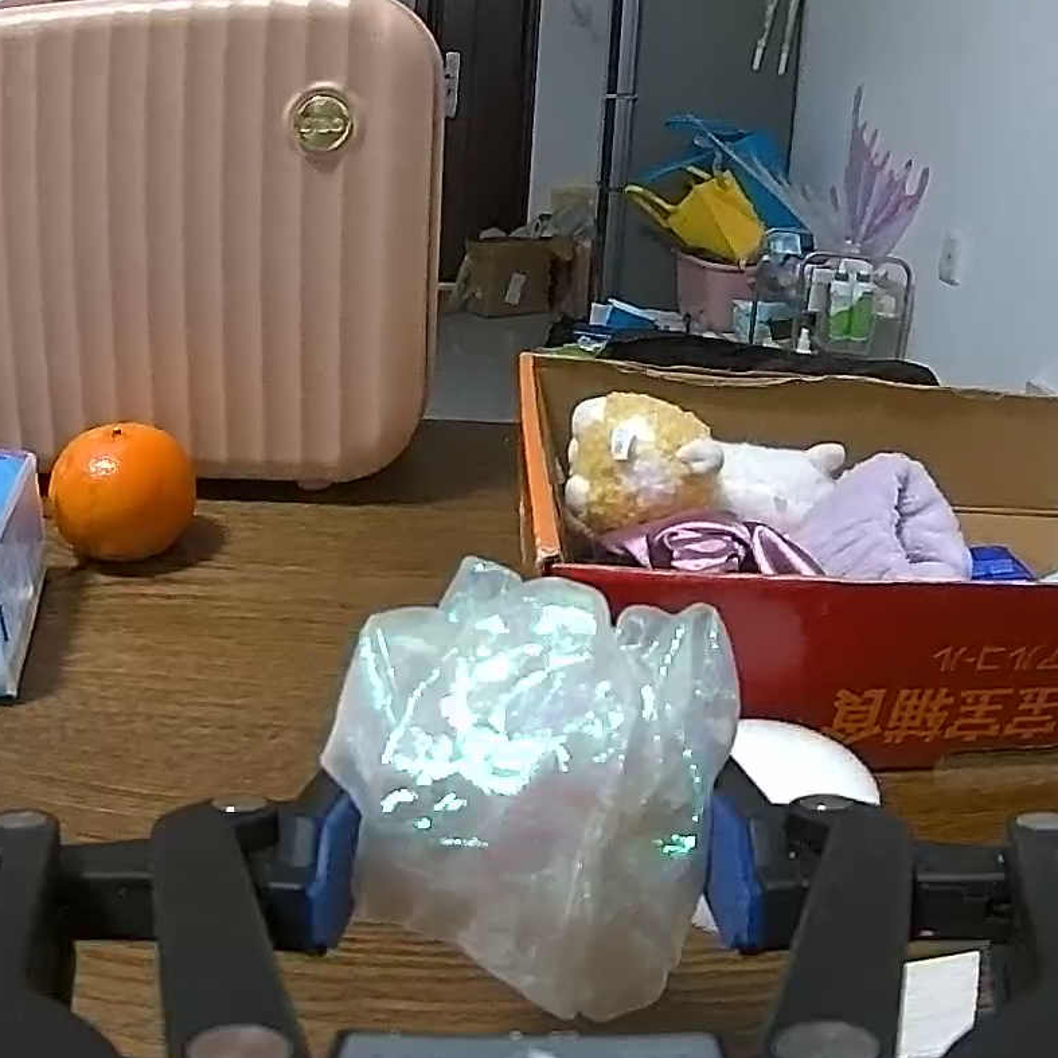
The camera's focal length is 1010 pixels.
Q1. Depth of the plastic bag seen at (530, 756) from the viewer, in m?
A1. 0.116 m.

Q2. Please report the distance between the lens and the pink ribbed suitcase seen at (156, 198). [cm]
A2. 39.9 cm.

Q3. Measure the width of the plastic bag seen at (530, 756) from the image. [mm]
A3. 48 mm.

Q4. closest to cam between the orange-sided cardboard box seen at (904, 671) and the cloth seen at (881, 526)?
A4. The orange-sided cardboard box.

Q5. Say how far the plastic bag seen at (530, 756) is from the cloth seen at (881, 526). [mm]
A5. 242 mm.

